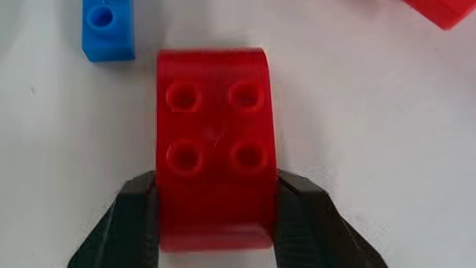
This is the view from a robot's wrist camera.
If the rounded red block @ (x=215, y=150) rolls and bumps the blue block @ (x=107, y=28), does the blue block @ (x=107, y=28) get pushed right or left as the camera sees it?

left

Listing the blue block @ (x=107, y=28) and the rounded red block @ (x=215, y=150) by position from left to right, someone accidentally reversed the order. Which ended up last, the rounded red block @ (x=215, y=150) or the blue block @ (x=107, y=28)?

the blue block

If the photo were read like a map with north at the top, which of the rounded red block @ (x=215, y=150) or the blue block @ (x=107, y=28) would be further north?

the blue block

